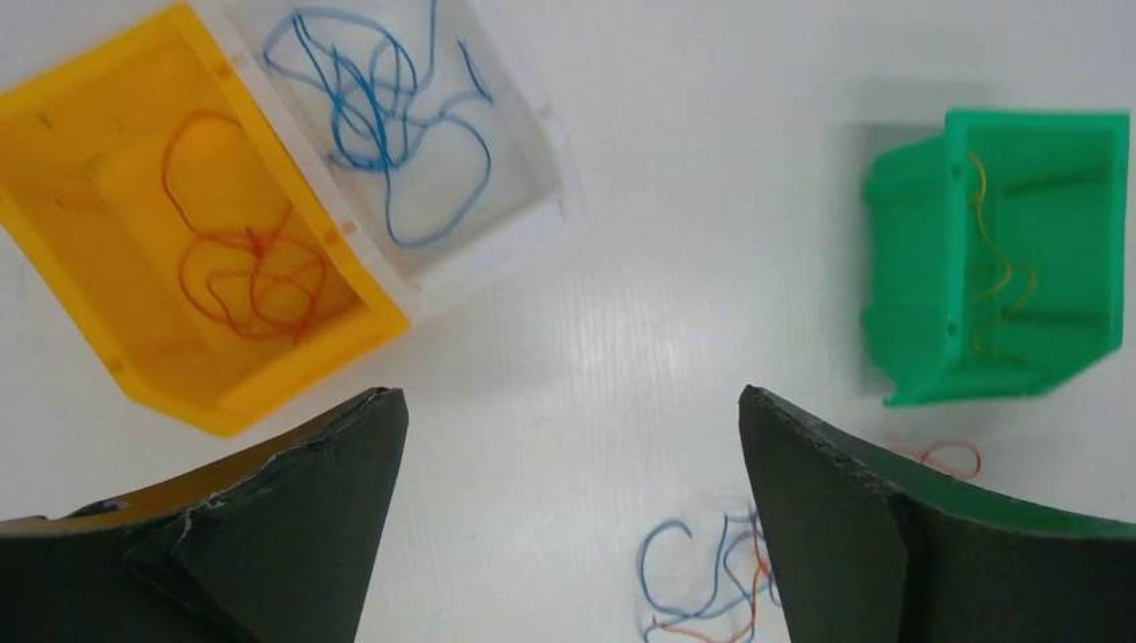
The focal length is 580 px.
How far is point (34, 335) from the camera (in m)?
0.329
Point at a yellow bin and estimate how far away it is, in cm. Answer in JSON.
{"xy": [172, 227], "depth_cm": 33.1}
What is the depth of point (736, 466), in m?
0.399
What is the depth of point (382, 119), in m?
0.351
